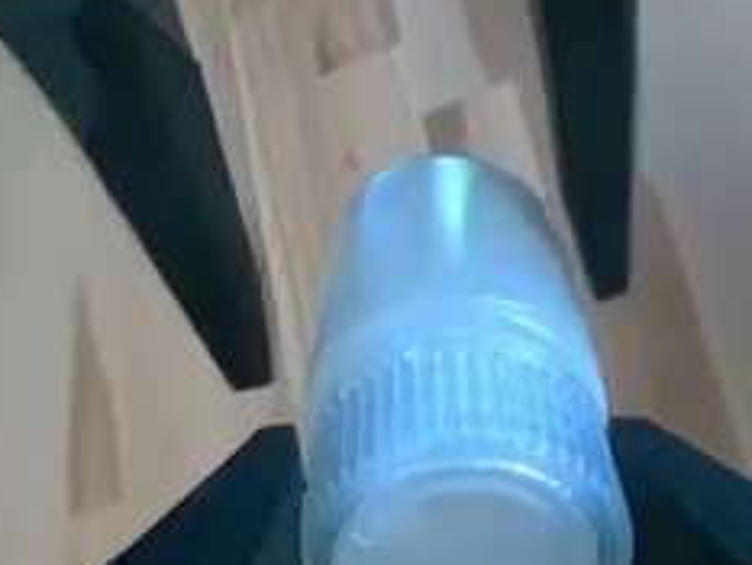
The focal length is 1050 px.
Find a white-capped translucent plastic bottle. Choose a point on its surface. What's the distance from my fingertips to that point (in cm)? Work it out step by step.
Where the fingertips would meet: pixel (460, 465), depth ≈ 10.9 cm
White-capped translucent plastic bottle: pixel (463, 511), depth ≈ 8.9 cm
Forward = object depth - fingertip depth = 8.9 - 10.9 = -2.0 cm
Right of the fingertips ≈ -0.2 cm
Down from the fingertips ≈ 0.1 cm
Total distance = √(forward² + right² + down²) = √((-2.0)² + (-0.2)² + 0.1²) = 2.0 cm
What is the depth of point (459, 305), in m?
0.103
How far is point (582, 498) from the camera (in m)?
0.089
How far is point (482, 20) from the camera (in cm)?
47.4
